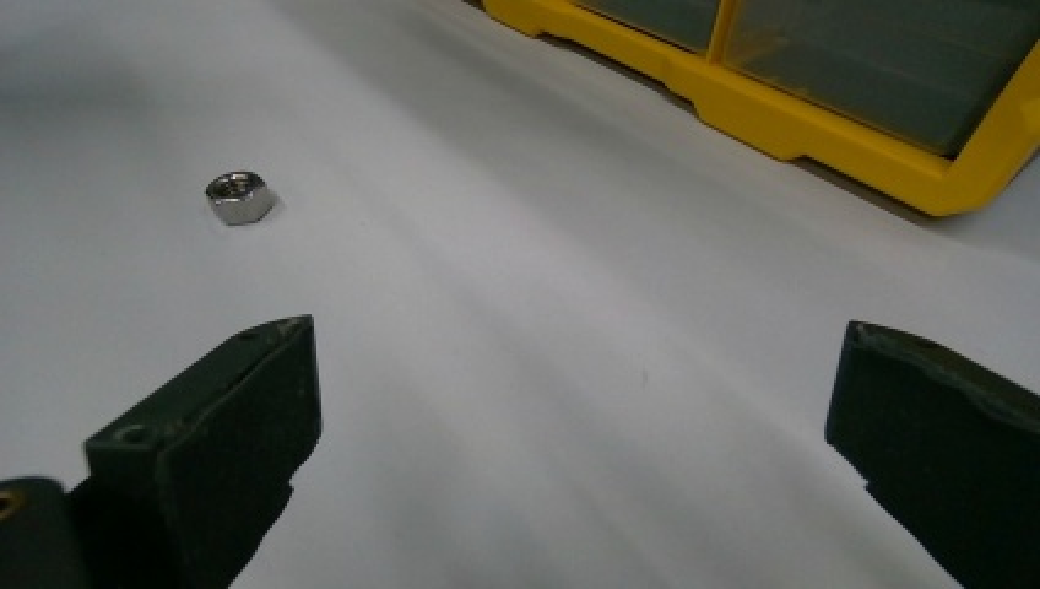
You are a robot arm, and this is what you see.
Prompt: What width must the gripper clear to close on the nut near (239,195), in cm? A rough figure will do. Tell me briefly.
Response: About 2cm.

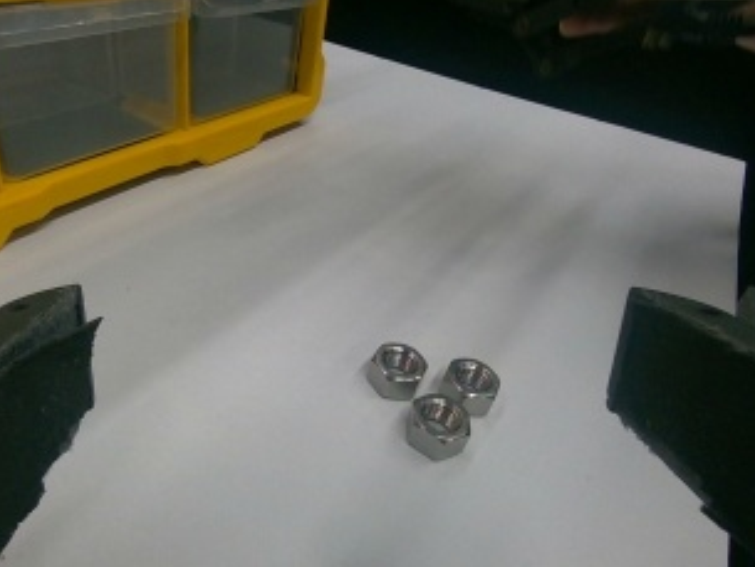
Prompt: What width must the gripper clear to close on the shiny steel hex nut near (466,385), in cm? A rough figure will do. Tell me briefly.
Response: About 2cm.

